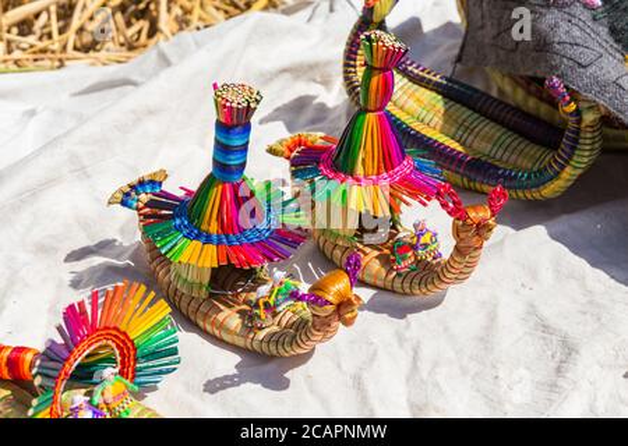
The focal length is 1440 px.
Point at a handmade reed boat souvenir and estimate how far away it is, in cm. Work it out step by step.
Location: (237, 248)
Opposite edges: (215, 87), (299, 351)
Span in the image = sqrt((299 - 215)^2 + (351 - 87)^2) = 277 px
Real span ≈ 22.0 cm
Depth = focal length * real span / span in the image = 1440 * 22.0 / 277 = 114.4 cm
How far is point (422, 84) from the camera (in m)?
1.401
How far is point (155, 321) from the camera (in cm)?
109.2
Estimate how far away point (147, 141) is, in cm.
142.3
